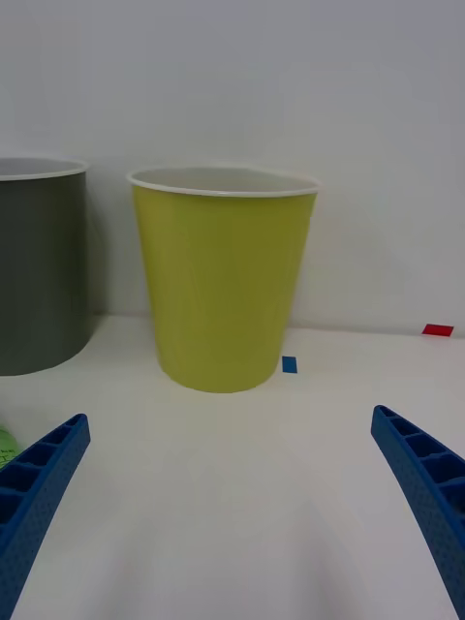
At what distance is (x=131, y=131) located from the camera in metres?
0.479

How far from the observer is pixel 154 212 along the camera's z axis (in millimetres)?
351

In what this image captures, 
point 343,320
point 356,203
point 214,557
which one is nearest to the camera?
point 214,557

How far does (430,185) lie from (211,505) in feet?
1.549

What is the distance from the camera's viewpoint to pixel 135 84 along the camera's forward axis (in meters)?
0.454

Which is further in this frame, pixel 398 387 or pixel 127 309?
pixel 127 309

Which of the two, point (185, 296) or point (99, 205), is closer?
point (185, 296)

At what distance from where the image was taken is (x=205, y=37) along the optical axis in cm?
43.1

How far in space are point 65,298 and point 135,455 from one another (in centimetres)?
21.0

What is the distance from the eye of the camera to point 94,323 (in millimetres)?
580

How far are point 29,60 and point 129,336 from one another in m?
0.361

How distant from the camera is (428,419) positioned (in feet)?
1.392

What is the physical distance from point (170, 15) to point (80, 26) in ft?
0.340

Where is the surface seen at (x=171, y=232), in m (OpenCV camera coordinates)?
(-0.055, -0.073, 0.351)

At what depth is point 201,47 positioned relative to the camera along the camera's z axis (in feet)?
1.427

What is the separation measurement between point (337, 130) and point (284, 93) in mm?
80

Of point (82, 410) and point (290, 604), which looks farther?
point (82, 410)

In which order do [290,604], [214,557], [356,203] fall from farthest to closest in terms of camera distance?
1. [356,203]
2. [214,557]
3. [290,604]

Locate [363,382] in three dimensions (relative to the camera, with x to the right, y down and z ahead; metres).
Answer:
(0.169, 0.091, 0.483)

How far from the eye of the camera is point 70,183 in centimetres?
40.0

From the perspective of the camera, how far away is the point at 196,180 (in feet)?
1.624

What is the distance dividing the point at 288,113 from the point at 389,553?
0.465 metres

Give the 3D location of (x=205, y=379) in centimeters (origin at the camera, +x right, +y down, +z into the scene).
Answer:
(-2.9, 7.8, 43.6)
